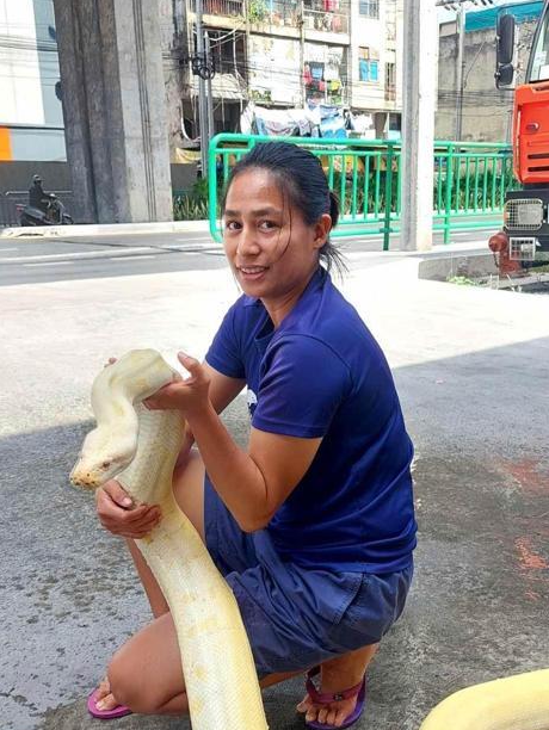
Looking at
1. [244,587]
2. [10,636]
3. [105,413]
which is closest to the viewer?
[105,413]

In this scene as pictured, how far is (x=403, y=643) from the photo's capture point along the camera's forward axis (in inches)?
92.1

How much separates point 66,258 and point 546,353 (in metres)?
9.17

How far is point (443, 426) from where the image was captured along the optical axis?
437 cm

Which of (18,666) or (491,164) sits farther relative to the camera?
(491,164)

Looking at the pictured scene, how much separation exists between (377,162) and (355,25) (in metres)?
38.8

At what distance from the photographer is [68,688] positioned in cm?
211

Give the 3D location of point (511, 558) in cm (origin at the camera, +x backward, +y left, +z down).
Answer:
(-287, -81, 67)

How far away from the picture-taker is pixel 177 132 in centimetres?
4181

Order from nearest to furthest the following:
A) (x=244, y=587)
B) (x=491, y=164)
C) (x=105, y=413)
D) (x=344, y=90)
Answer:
1. (x=105, y=413)
2. (x=244, y=587)
3. (x=491, y=164)
4. (x=344, y=90)

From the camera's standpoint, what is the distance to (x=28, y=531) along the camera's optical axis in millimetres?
3091

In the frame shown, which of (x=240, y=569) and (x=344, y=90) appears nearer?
(x=240, y=569)

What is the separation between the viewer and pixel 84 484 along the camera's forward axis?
59.7 inches

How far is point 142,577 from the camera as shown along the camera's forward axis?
2111 millimetres

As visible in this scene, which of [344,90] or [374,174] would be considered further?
[344,90]

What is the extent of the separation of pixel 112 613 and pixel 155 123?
19587mm

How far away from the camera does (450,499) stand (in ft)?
11.2

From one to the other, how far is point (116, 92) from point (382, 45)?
3383 centimetres

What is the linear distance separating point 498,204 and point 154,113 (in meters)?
9.60

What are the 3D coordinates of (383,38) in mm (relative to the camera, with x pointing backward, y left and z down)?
(-50464, -6275, -18598)

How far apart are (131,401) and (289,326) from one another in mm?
384

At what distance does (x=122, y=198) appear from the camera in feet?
69.0

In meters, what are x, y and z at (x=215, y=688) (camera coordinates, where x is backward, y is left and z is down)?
(-1.64, 0.12, 0.64)
